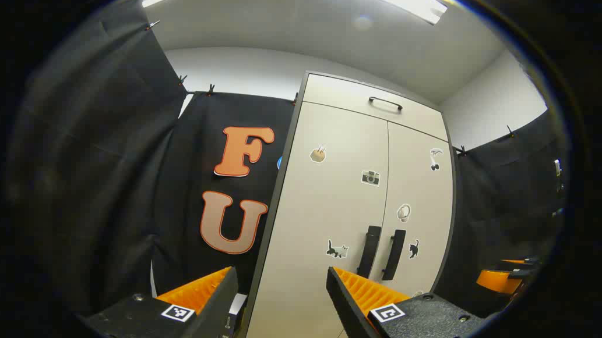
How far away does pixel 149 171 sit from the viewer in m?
0.592

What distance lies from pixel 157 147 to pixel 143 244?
50.6 cm

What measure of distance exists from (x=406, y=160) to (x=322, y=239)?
1.009 feet

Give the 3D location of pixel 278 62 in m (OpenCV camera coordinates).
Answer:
(-0.170, -1.087, 1.409)

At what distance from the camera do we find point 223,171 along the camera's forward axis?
2.665 ft

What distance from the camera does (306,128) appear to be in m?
0.458

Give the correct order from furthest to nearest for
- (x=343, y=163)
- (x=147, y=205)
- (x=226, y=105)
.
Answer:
(x=226, y=105)
(x=147, y=205)
(x=343, y=163)

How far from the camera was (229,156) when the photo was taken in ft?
2.736

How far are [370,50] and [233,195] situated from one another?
1831mm

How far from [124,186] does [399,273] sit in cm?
95.1

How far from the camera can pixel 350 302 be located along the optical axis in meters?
0.081

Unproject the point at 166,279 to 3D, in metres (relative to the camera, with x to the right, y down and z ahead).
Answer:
(-0.666, 0.634, 0.597)

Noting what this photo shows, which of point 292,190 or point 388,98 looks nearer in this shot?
point 292,190

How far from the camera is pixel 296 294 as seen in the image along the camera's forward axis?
0.340m

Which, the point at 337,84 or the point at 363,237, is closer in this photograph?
the point at 363,237

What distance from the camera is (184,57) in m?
1.382

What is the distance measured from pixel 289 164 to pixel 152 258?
0.853m

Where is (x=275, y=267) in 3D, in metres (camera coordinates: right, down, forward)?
(-0.051, 0.246, 0.356)

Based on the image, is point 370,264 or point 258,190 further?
point 258,190

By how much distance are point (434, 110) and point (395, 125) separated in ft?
0.711

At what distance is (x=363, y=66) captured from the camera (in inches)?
63.73

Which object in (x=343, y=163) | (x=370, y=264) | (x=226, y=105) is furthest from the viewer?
(x=226, y=105)

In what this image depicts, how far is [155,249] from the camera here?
1.974 feet
